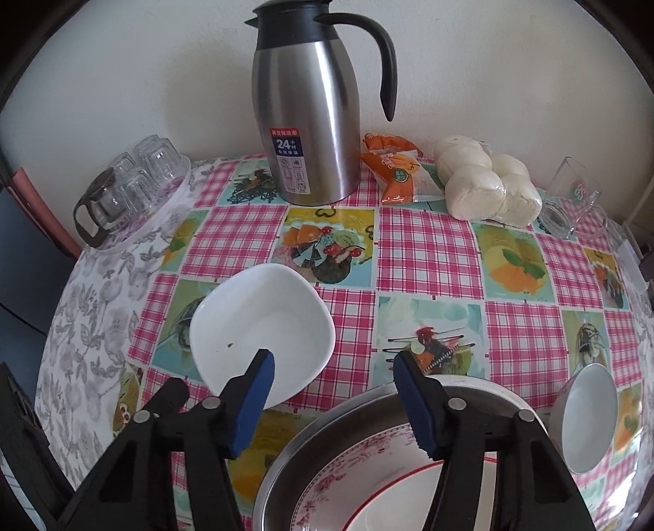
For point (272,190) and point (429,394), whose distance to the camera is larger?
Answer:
point (272,190)
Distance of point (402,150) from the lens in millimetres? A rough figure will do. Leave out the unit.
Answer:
315
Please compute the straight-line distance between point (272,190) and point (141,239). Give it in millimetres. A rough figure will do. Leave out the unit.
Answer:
246
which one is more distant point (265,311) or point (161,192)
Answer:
point (161,192)
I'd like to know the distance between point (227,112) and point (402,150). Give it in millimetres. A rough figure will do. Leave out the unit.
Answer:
320
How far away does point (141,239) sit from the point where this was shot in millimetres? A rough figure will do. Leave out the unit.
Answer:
333
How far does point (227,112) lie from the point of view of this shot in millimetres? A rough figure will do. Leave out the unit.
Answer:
348
